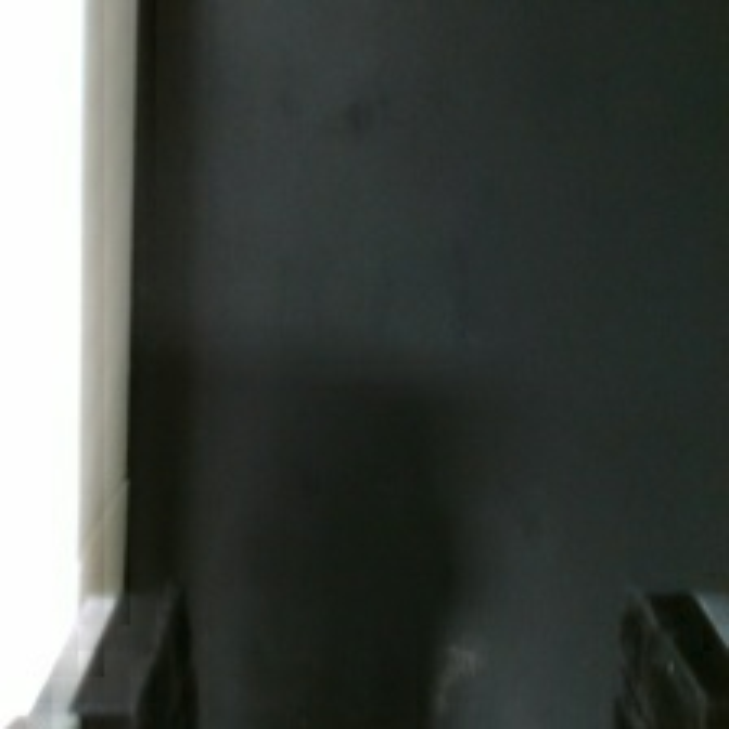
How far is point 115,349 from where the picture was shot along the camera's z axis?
13.4cm

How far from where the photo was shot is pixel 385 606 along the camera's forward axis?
0.16m

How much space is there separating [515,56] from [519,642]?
0.10 metres

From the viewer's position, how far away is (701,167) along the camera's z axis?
5.88 inches

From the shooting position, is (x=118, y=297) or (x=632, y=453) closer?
(x=118, y=297)

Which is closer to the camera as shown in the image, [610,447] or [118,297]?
[118,297]

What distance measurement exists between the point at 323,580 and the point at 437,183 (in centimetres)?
7.4

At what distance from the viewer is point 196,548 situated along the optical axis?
151mm

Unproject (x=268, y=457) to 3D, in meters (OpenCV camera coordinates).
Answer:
(-0.029, 0.016, 0.149)

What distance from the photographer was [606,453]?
6.21 inches

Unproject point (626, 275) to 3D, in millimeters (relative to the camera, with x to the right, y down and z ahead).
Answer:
(75, -14, 151)

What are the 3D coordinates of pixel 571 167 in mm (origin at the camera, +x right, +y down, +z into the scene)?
(57, -30, 146)

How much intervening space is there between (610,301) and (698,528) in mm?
53

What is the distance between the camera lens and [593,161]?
5.76 inches

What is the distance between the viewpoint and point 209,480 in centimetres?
14.8

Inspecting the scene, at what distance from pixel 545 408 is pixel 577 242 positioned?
2.9 cm

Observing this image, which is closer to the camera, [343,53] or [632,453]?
[343,53]

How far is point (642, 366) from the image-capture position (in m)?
0.15

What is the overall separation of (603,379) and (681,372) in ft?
0.08

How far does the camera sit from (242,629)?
155 mm

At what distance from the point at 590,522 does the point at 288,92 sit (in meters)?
0.12
